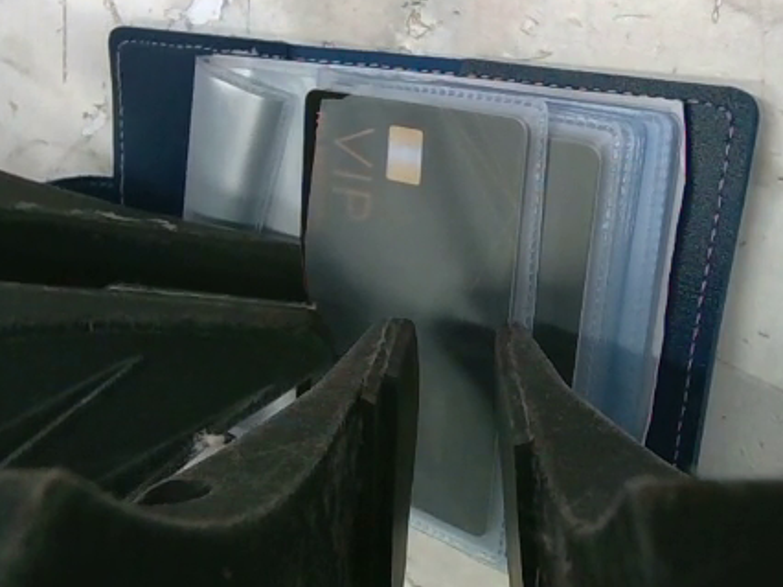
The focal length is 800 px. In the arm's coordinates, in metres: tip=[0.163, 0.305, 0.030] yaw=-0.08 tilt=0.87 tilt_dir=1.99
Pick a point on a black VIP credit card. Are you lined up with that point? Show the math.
Black VIP credit card: pixel (416, 186)
Where the gripper would land if lowered vertically: (474, 331)
Offset right in the picture ≈ -0.011 m
Offset up in the picture ≈ 0.028 m
Picture right, in the arm's axes = (cos(yaw), sin(yaw)) = (cos(-0.08), sin(-0.08)) = (0.997, -0.080)
Picture up, in the arm's axes = (-sin(yaw), cos(yaw)) = (0.080, 0.997)
Move = offset right × picture right + offset up × picture up = -0.011 × (0.997, -0.080) + 0.028 × (0.080, 0.997) = (-0.009, 0.029) m
New position = tip + move = (0.163, 0.305) + (-0.009, 0.029) = (0.154, 0.334) m
Distance to move = √((-0.009)² + 0.029²) = 0.030 m
Lined up (within 0.02 m)? 0.030 ≥ 0.02, so no
